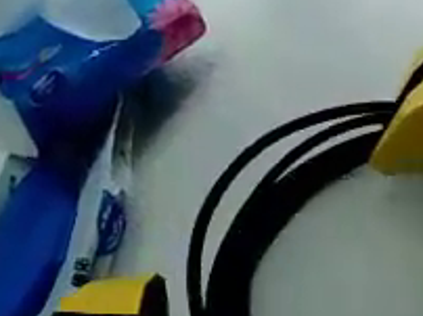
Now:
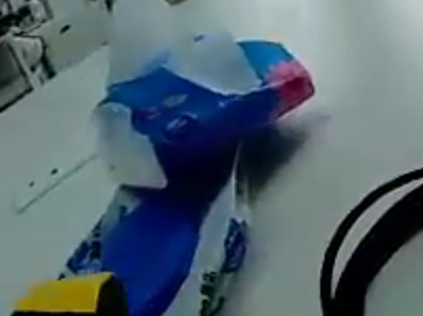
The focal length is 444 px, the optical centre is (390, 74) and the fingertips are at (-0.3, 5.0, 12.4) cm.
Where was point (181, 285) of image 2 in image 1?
[58, 274]
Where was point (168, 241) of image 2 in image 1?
[44, 220]
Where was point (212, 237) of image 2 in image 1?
[86, 214]
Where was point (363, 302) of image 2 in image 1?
[247, 294]
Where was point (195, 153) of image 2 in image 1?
[67, 114]
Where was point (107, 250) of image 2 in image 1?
out of view
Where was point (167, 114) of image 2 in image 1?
[37, 71]
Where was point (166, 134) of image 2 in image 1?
[32, 96]
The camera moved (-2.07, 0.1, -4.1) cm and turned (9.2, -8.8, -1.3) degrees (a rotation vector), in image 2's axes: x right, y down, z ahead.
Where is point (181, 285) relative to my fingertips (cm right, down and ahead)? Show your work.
Same point in image 1: (58, 274)
Lens distortion: too large to triangulate
Estimated depth ≈ 18.2 cm
Right of the camera ≈ -10.2 cm
Down from the camera ≈ 10.3 cm
From the fingertips = (right, down, depth) - fingertips = (-10.2, 10.3, 18.2) - (-0.3, 5.0, 12.4) = (-9.9, 5.3, 5.8) cm
Would the fingertips close on that exact spot? no
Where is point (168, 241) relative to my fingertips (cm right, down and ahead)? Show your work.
Same point in image 1: (44, 220)
Lens distortion: too large to triangulate
Estimated depth ≈ 20.9 cm
Right of the camera ≈ -12.2 cm
Down from the camera ≈ 9.2 cm
From the fingertips = (right, down, depth) - fingertips = (-12.2, 9.2, 20.9) - (-0.3, 5.0, 12.4) = (-11.9, 4.2, 8.5) cm
Would the fingertips close on that exact spot? no
